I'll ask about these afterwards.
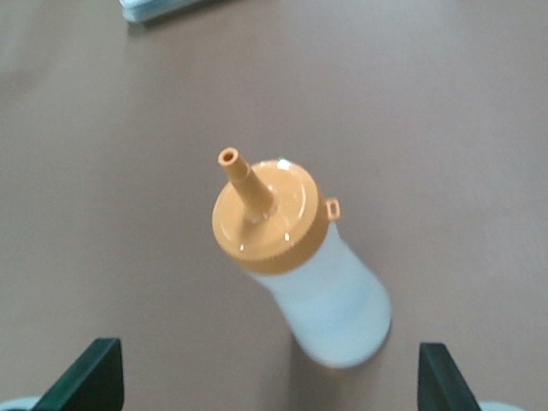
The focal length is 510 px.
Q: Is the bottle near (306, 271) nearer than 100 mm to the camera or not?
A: no
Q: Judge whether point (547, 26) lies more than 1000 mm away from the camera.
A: no
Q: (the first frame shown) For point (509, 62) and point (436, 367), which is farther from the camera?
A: point (509, 62)
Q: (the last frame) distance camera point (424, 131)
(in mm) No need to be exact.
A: 414 mm
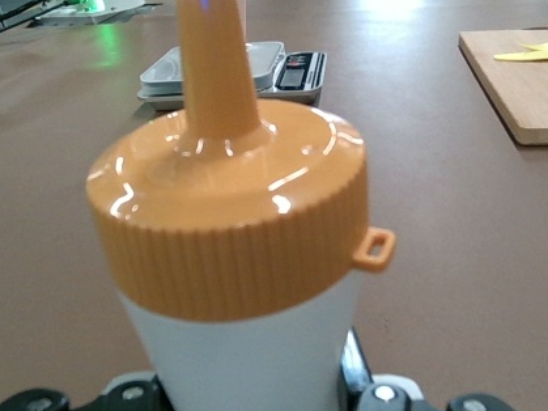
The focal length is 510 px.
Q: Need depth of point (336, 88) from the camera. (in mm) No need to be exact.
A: 566 mm
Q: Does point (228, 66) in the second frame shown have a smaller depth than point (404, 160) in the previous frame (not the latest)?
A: yes
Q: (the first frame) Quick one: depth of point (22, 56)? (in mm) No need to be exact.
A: 694 mm
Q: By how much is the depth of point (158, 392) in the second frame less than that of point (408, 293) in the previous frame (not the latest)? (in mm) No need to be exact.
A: 226 mm
